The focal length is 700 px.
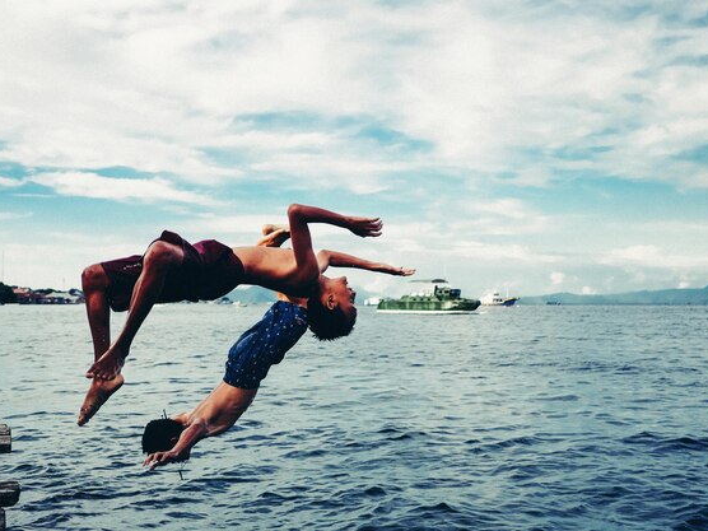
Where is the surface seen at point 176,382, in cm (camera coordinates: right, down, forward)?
(-1238, 818, 4884)

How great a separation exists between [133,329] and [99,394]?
736mm

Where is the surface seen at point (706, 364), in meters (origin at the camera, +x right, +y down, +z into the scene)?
(30.77, 8.69, 60.09)

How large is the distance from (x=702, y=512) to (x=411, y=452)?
10.4 m

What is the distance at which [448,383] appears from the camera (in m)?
48.3

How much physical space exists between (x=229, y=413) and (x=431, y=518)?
14245 mm

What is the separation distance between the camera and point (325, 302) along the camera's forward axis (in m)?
4.88

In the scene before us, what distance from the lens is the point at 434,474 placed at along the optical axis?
22350 mm

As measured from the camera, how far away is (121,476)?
22.2m

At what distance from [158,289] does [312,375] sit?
52055mm

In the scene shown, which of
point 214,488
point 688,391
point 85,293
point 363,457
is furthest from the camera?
point 688,391

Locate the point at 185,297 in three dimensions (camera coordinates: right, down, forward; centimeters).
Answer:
(-112, 21, 464)

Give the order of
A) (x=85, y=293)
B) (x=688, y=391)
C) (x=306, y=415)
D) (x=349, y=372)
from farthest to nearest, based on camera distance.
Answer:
(x=349, y=372) → (x=688, y=391) → (x=306, y=415) → (x=85, y=293)

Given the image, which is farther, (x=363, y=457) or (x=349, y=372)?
(x=349, y=372)

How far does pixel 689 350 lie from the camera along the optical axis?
255 feet

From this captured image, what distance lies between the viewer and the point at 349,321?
4.98m

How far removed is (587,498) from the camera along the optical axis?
769 inches

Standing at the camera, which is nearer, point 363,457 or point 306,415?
point 363,457

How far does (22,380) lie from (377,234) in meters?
50.5

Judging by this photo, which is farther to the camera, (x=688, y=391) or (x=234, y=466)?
(x=688, y=391)

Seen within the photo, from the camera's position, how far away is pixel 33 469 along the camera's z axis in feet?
75.9

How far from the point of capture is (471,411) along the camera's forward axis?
35.5 m

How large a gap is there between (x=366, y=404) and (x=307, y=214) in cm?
3511
